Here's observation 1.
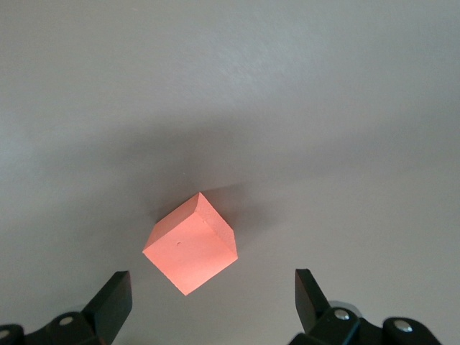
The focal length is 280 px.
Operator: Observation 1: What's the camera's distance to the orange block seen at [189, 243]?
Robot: Looks like 24.9 centimetres.
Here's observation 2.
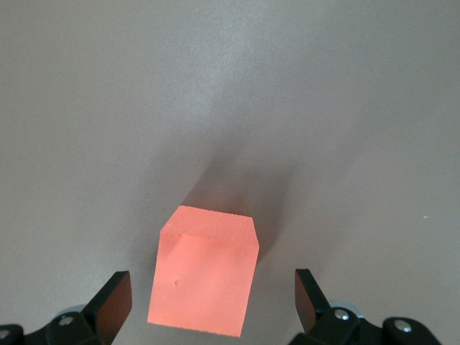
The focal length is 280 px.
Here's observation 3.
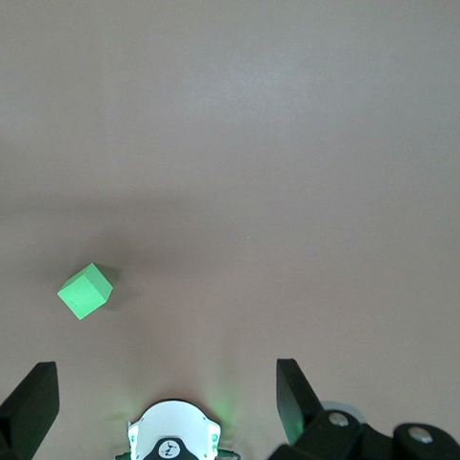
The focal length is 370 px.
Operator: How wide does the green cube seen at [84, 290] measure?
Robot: I'd put it at 8.1 centimetres.
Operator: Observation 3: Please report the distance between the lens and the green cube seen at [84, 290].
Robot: About 62.3 centimetres.
